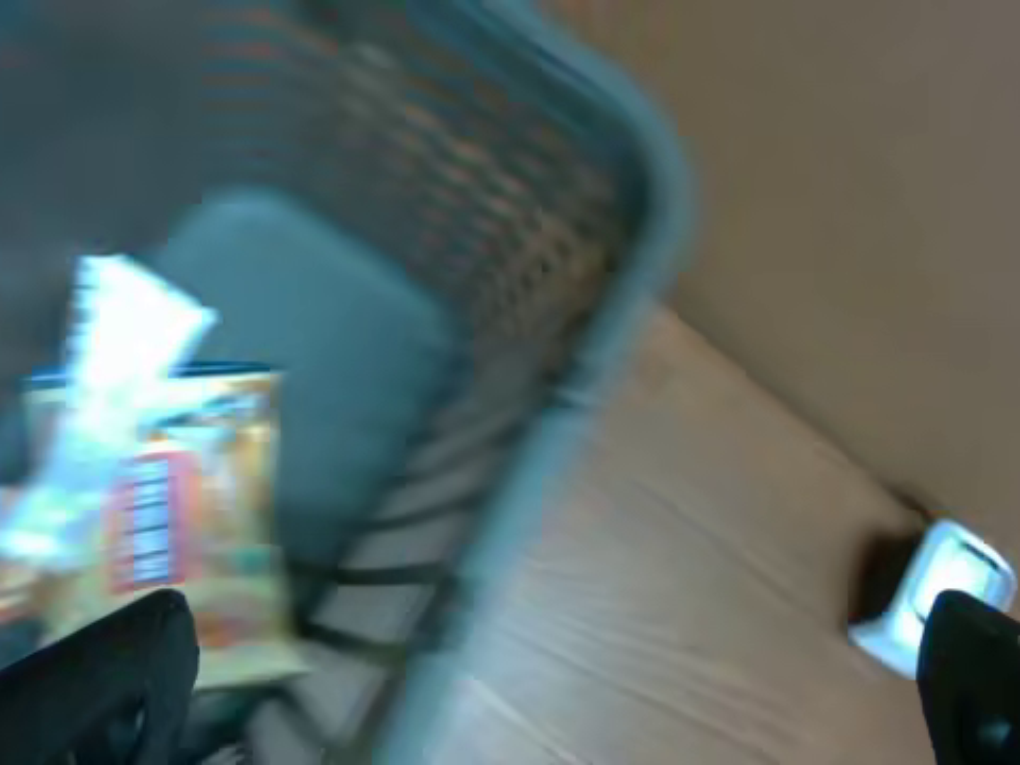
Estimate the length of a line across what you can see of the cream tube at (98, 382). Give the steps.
Real span ~ 19.1 cm
Opposite edges: (2, 556), (156, 277)
Span in pixels = sqrt((156 - 2)**2 + (556 - 277)**2) = 319 px
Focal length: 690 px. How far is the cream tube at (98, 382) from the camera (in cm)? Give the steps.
Distance = focal length * real span / span in pixels = 690 * 19.1 / 319 = 41.3 cm
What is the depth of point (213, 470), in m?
0.442
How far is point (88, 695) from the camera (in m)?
0.076
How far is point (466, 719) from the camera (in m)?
0.495
